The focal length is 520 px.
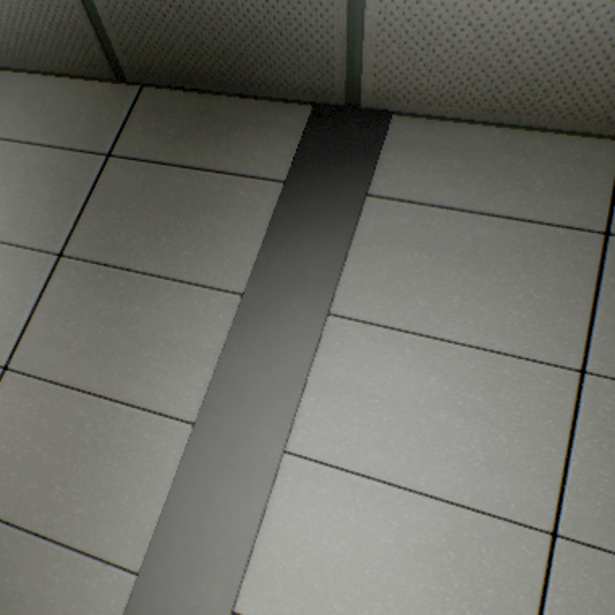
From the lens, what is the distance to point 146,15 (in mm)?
2014

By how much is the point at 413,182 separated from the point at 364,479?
1.08 metres

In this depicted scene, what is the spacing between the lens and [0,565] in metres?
1.41

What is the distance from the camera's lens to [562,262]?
71.3 inches

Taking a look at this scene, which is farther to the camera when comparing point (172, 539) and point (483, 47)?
point (483, 47)

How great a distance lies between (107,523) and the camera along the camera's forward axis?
147 cm

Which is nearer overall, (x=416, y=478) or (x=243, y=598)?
(x=243, y=598)

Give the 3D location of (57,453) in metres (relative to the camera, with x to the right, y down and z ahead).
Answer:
(-0.84, 0.49, 1.58)

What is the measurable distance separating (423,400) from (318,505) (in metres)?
0.45

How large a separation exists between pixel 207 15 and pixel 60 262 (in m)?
1.02

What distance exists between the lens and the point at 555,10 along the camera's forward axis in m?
1.70

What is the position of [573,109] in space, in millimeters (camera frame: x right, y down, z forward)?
(839, -616, 1941)

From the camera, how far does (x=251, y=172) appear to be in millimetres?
2073

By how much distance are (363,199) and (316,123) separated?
397 mm

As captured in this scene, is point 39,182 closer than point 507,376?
No

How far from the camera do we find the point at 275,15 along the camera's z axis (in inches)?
74.8

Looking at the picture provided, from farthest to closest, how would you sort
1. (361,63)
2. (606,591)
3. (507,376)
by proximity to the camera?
(361,63) > (507,376) > (606,591)

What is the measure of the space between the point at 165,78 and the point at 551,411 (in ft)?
6.27

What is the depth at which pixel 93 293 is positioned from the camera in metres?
1.86

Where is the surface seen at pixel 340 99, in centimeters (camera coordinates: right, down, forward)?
(10, -76, 213)

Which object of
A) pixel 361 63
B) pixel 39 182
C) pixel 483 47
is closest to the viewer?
pixel 483 47

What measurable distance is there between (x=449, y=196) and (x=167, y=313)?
106 cm

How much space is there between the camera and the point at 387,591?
1.36m
